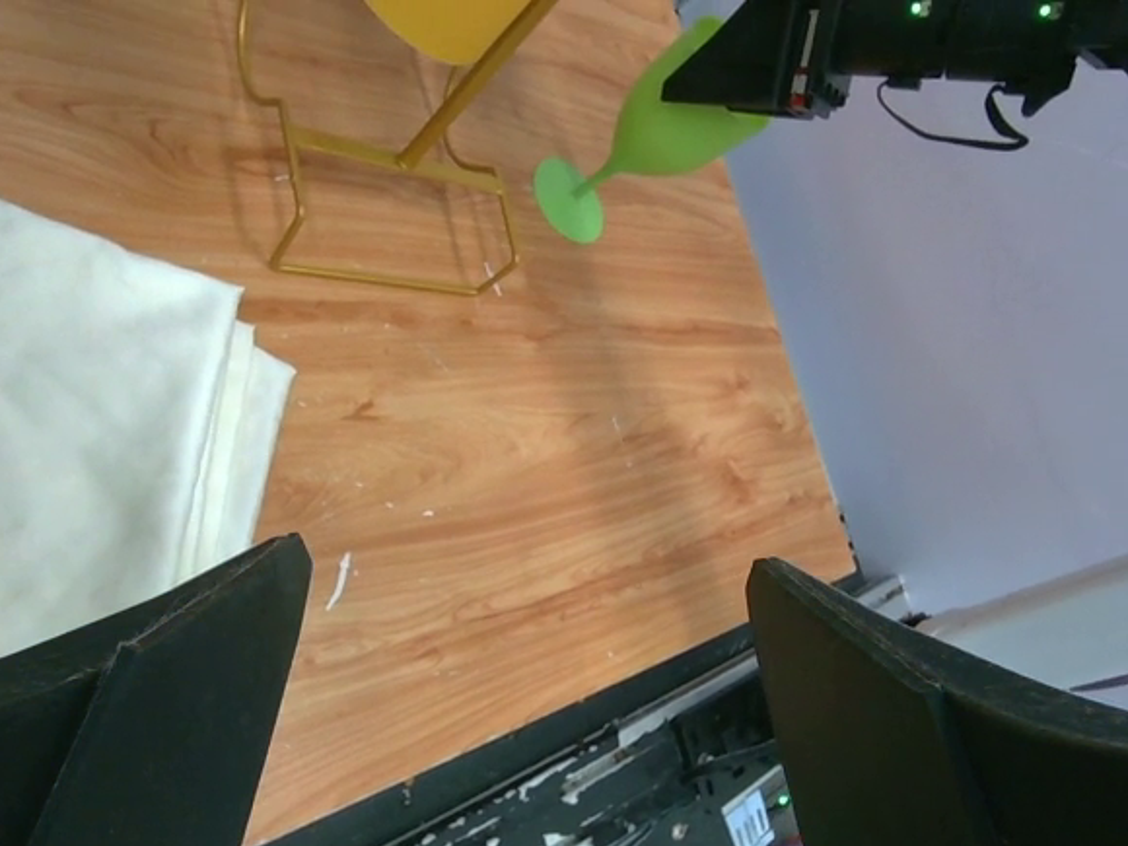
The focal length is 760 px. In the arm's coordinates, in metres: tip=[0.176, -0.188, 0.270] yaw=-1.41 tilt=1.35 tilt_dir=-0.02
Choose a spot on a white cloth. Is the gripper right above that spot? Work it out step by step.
White cloth: pixel (92, 407)
Spot straight below the gripper: (164, 688)
Offset right in the image: about -0.059 m
Offset up in the image: about 0.114 m
Image right, in the arm's axes = (cos(yaw), sin(yaw)) = (cos(-1.41), sin(-1.41)) = (0.160, -0.987)
Image up, in the arm's axes = (-sin(yaw), cos(yaw)) = (0.987, 0.160)
Move = offset right * image right + offset up * image up = -0.059 * (0.160, -0.987) + 0.114 * (0.987, 0.160) = (0.103, 0.076) m
Goal = tip + move = (0.176, -0.188) + (0.103, 0.076) = (0.279, -0.112) m
Distance to move = sqrt(0.103^2 + 0.076^2) = 0.128 m
Lined up (within 0.02 m)? 0.128 >= 0.02, so no
